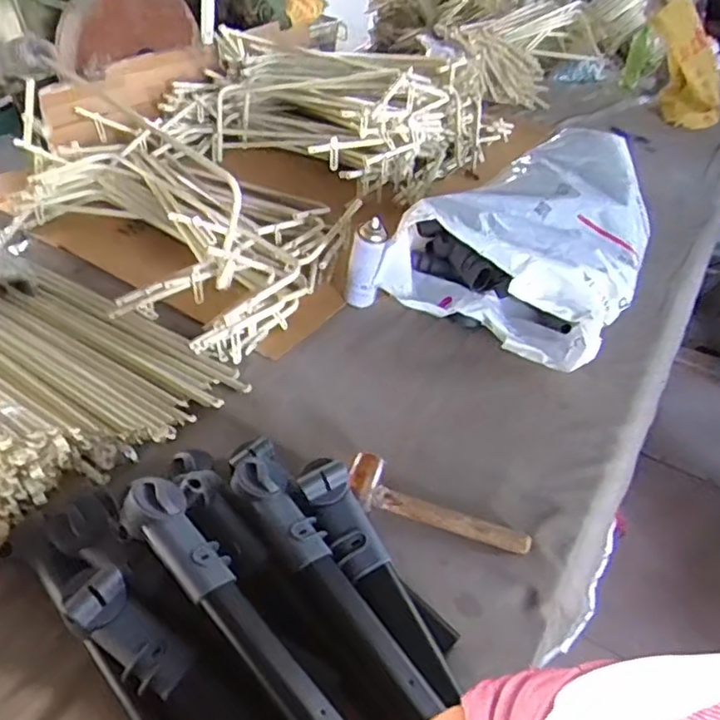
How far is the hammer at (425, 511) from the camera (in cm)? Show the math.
Edges: (352, 461), (528, 553)
Real span across the line of sight ≈ 27.0 cm
Span in the image = √((528 - 352)² + (553 - 461)²) = 199 px
Focal length ≈ 620 px
Distance = focal length × real span / span in the image = 620 × 27.0 / 199 = 84.1 cm
